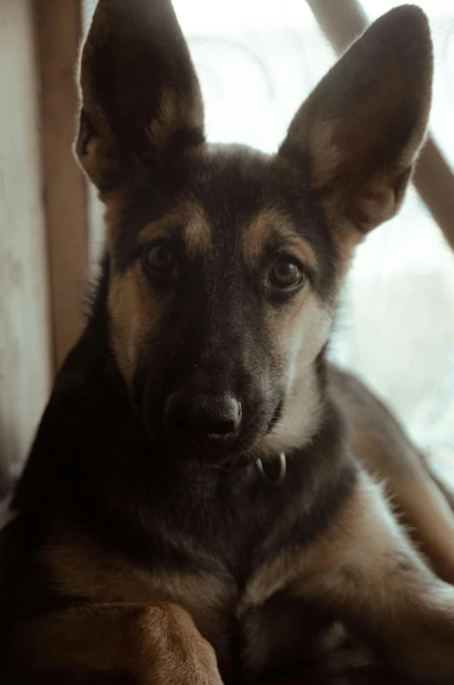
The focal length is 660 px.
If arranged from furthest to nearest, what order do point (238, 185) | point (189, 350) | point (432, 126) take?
point (432, 126) → point (238, 185) → point (189, 350)

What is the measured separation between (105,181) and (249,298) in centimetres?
62

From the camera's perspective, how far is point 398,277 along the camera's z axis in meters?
2.88

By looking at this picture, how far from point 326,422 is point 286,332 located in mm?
394

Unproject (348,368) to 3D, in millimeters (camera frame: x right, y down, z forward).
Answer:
(540, 116, 2930)

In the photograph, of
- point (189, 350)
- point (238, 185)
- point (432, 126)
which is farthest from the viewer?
point (432, 126)

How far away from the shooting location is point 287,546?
182 centimetres

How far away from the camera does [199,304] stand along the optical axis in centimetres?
169

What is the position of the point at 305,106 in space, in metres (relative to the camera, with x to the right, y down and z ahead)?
(0.23, -0.70, 1.96)

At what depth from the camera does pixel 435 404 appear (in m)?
3.07

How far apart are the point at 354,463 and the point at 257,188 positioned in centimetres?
91

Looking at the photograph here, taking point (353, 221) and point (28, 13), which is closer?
point (353, 221)

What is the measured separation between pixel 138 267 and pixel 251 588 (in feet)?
3.03

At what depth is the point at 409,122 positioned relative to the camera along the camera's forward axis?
187cm

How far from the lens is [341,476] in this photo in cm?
198

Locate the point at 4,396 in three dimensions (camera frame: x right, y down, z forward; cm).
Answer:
(-79, 19, 233)

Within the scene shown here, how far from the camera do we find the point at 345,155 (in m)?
2.00

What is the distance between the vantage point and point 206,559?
1.74 metres

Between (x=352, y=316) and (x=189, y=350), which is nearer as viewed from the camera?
(x=189, y=350)

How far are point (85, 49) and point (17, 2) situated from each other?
0.80 meters

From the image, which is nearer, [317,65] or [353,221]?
[353,221]

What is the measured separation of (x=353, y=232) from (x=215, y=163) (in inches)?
18.8

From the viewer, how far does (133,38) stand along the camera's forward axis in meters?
1.79
